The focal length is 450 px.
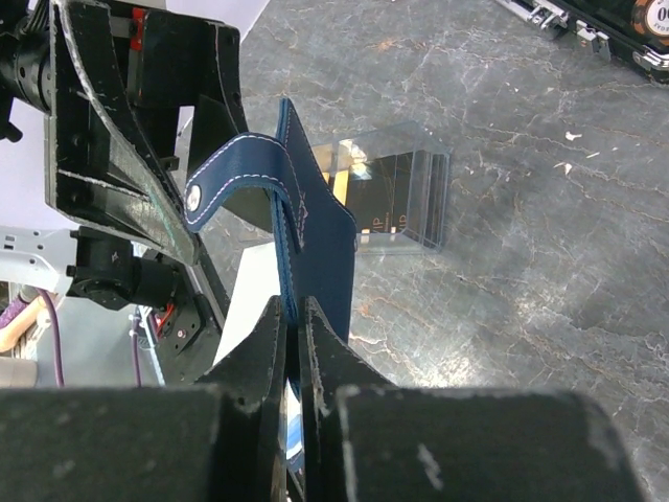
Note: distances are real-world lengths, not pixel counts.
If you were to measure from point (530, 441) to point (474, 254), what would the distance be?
35.2 cm

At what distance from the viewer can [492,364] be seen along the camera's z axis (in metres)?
0.340

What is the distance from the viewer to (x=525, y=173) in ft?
1.187

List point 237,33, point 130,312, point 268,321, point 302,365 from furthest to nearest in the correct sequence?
1. point 130,312
2. point 237,33
3. point 268,321
4. point 302,365

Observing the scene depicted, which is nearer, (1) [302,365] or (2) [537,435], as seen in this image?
(2) [537,435]

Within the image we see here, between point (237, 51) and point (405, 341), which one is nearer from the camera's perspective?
point (237, 51)

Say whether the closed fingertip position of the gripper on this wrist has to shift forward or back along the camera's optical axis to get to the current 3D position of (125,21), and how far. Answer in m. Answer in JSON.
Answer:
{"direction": "forward", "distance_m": 0.070}

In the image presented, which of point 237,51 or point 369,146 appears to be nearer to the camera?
point 237,51

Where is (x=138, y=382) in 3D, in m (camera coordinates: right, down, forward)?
(-0.276, 0.185, 0.613)

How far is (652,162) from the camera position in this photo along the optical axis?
12.28 inches

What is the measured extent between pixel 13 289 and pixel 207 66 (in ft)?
3.429

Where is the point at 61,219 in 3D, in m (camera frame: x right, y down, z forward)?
(-0.503, -0.059, 0.789)

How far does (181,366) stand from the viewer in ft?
1.837

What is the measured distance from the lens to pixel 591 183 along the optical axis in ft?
1.089

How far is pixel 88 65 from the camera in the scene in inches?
7.31

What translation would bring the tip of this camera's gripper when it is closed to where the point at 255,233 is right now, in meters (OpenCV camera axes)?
(-0.083, -0.039, 0.394)

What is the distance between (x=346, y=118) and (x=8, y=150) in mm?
556

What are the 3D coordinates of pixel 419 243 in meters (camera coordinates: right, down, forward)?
(0.070, -0.006, 0.381)

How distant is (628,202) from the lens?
1.033 feet

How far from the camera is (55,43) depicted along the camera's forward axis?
18.3cm

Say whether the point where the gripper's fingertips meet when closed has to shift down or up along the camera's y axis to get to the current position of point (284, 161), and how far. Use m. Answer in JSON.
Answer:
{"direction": "up", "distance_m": 0.046}

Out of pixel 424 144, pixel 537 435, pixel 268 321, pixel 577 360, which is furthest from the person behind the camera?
pixel 424 144

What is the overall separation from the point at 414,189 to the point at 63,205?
0.277 meters

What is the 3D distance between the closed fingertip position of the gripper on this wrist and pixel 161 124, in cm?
17.4

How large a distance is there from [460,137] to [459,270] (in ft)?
0.391

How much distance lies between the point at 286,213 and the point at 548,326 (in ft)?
0.827

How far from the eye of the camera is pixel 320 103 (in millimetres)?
531
